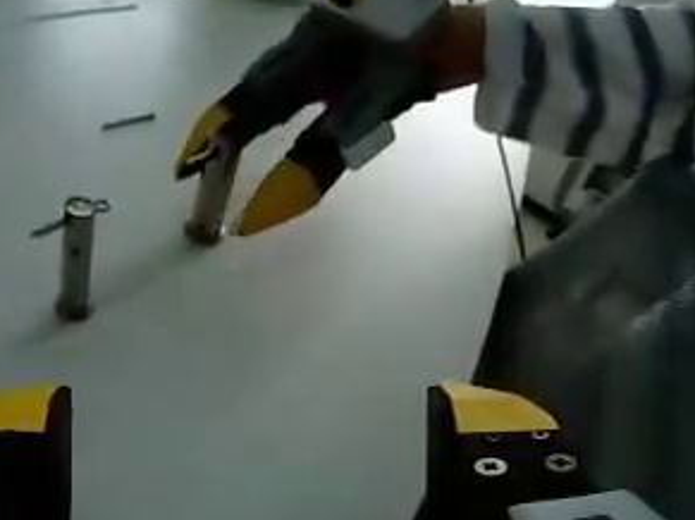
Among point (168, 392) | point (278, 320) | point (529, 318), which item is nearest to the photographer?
point (168, 392)

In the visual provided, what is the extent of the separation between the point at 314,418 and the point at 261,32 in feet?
2.061

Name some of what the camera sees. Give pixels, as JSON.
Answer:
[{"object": "striped sleeve", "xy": [684, 89]}]

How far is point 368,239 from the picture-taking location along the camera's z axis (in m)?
0.364

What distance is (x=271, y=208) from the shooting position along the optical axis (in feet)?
0.845

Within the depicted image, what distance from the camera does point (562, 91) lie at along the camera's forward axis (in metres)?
0.299

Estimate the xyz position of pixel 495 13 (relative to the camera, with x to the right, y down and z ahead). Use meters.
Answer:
(0.100, -0.149, 0.285)

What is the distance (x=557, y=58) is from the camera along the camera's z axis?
0.291 metres

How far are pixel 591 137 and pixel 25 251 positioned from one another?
14.14 inches

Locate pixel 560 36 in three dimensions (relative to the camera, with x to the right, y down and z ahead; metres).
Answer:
(0.146, -0.136, 0.289)

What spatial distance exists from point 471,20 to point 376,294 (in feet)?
0.589

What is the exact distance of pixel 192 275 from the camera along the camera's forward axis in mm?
269

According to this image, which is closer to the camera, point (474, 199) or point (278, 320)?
point (278, 320)

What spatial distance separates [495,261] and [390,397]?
0.626 feet

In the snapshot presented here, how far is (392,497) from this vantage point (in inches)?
8.40

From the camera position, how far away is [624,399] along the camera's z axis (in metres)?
0.246

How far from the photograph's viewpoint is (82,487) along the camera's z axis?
160 millimetres

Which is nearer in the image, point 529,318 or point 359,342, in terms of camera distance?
point 359,342
